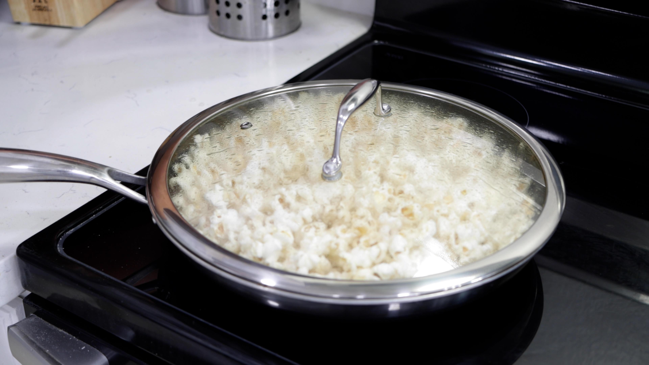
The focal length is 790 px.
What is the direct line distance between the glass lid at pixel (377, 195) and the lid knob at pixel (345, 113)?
2.7 inches.
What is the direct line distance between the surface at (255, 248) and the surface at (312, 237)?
1.5 inches.
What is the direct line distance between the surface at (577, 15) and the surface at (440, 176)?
13.7 inches.
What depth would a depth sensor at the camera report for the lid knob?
22.7 inches.
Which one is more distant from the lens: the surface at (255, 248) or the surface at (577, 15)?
The surface at (577, 15).
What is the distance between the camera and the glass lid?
21.6 inches.
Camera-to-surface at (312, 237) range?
20.5 inches.
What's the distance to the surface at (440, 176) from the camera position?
22.6 inches.
